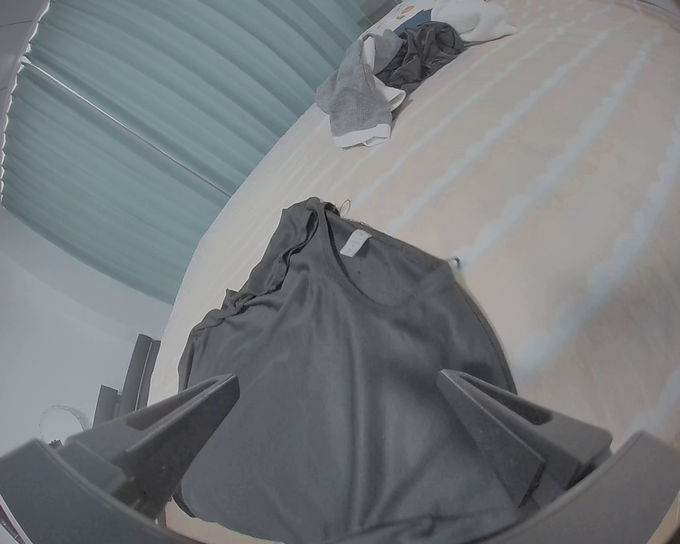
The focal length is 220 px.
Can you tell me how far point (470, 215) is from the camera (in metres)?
0.155

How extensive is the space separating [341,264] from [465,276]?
12.5 cm

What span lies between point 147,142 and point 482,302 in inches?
78.05

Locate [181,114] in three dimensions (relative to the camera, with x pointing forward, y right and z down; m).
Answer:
(1.045, -1.059, -1.056)

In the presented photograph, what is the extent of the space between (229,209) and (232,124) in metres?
0.726

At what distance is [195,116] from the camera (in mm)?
1085

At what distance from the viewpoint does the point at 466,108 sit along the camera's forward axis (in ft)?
0.675

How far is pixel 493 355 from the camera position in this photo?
0.102 meters

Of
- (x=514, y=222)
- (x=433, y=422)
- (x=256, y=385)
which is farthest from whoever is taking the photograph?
(x=256, y=385)

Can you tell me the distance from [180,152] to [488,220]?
184.3 cm

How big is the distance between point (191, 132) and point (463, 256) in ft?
5.827

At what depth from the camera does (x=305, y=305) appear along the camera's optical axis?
0.777ft

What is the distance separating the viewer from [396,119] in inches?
11.85

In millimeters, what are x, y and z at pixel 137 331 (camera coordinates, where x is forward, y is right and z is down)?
(1725, -2138, 643)

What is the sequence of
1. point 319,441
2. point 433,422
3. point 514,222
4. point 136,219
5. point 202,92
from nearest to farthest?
1. point 433,422
2. point 514,222
3. point 319,441
4. point 202,92
5. point 136,219

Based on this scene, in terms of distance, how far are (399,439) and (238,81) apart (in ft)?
5.690

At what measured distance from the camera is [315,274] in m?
0.243

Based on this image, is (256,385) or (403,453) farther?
(256,385)

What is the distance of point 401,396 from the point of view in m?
0.129

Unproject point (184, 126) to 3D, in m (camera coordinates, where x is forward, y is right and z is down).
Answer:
(1.106, -1.060, -0.995)

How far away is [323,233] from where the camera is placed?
0.882ft

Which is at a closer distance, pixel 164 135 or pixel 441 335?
pixel 441 335

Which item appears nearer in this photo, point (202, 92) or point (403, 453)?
point (403, 453)
